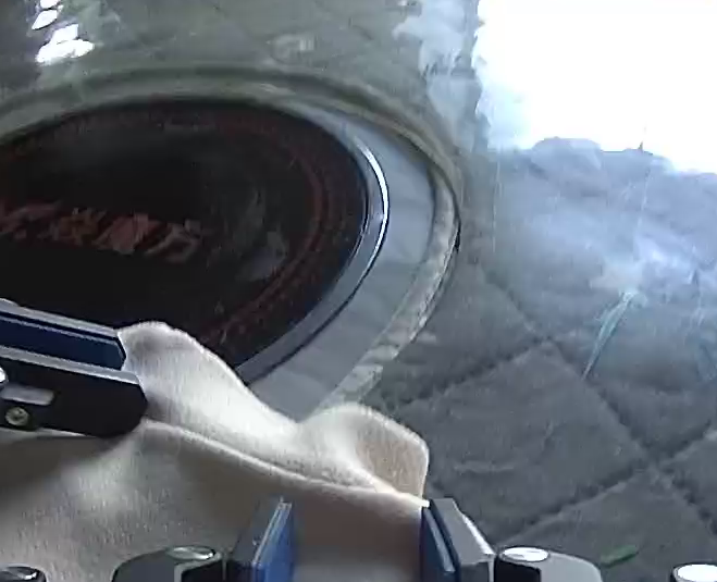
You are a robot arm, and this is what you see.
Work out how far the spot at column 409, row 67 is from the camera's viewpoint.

approx. 399 mm

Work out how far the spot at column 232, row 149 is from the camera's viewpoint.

approx. 351 mm

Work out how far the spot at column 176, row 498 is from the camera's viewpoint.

approx. 162 mm

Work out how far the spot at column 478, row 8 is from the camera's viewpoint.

approx. 467 mm

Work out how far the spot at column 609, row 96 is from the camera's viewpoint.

approx. 364 mm

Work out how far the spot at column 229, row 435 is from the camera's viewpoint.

approx. 178 mm

